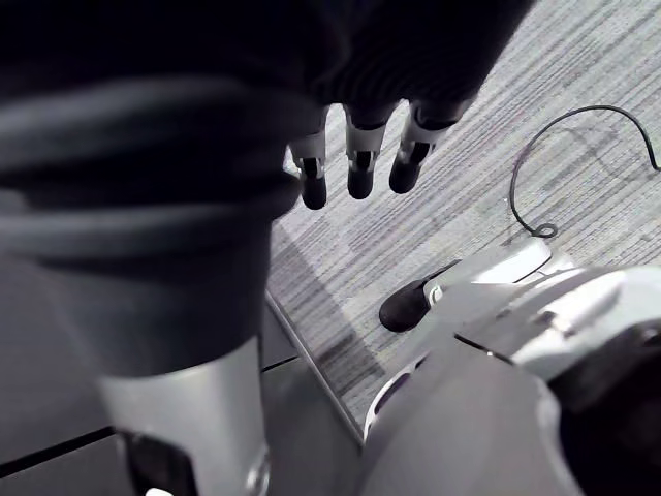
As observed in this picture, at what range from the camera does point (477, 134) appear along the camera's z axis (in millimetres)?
568

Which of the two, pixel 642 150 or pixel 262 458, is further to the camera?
pixel 642 150

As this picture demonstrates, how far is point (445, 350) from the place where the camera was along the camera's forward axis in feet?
0.475

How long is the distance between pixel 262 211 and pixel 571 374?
0.370ft

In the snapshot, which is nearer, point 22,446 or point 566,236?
point 22,446

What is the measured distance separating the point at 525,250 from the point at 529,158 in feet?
1.094

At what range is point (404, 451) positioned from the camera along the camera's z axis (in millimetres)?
107

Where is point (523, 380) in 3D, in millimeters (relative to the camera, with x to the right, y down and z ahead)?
(65, 39, 100)

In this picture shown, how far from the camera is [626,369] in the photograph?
96 millimetres

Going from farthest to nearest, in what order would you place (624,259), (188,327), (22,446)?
(624,259) > (22,446) > (188,327)

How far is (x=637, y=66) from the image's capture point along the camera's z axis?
50.2 cm

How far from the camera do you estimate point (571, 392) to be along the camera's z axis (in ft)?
0.325

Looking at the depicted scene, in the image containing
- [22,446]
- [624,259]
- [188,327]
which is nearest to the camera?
[188,327]

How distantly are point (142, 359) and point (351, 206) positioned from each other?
0.577 metres

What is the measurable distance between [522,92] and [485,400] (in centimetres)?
64.1

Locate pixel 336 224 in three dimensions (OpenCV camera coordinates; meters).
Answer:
(0.031, -0.070, 0.628)

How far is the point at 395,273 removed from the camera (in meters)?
0.587

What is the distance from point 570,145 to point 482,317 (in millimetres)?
549

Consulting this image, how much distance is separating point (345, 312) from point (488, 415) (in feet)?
1.680

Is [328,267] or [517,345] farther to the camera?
[328,267]

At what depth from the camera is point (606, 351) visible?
101mm

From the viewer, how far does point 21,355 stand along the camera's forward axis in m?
0.134

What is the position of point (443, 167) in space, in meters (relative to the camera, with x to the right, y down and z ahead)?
(0.228, -0.170, 0.579)
